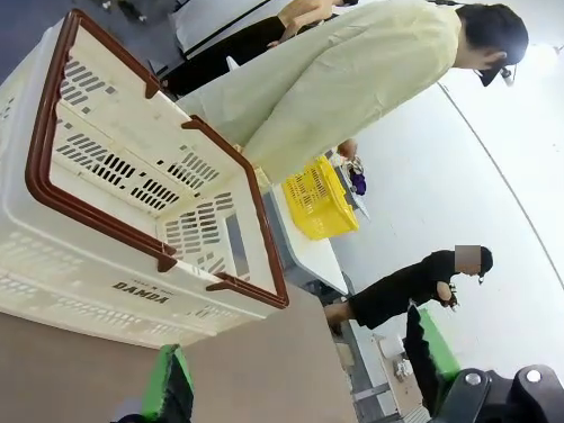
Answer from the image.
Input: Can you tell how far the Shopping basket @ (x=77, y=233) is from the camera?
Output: Approximately 0.29 m
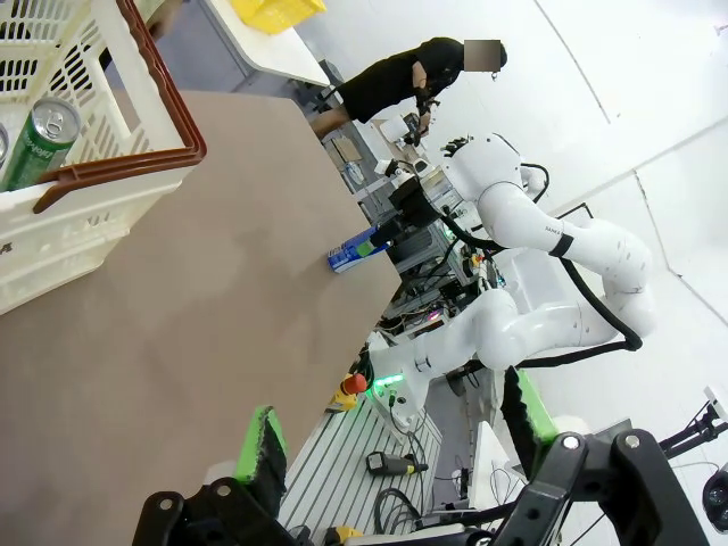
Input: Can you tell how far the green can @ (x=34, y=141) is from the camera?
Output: Approximately 0.24 m
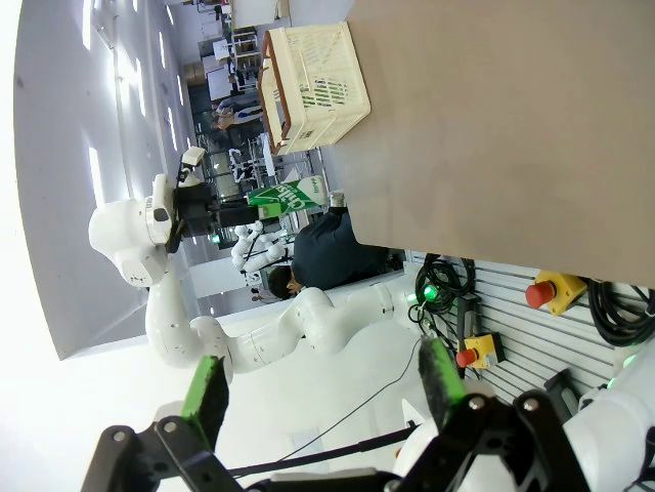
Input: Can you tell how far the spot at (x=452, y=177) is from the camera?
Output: Approximately 0.59 m
